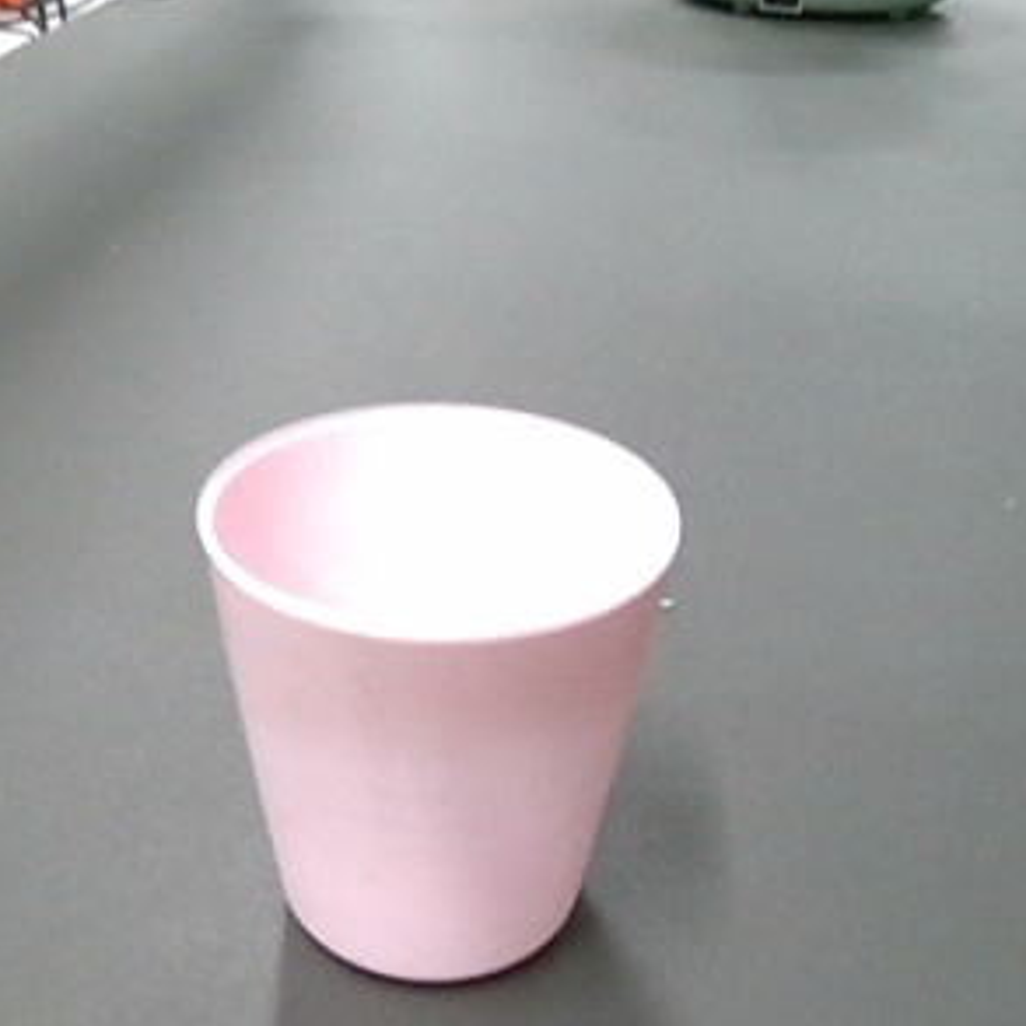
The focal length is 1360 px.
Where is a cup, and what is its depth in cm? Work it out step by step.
Pixel: (432, 572)
Opposite edges: (413, 407), (534, 950)
Size in the image = √((534 - 413)² + (950 - 407)²) = 556 px
True size ≈ 9.9 cm
Depth = focal length · true size / size in the image = 1360 · 9.9 / 556 = 24.2 cm
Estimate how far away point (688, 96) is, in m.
0.847
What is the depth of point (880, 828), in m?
0.279
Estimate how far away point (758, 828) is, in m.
0.278
